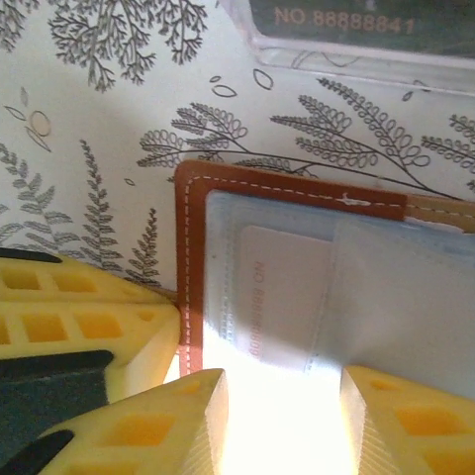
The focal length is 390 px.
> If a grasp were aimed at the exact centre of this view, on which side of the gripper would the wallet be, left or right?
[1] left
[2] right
2
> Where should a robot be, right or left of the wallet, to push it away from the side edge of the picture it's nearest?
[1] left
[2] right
2
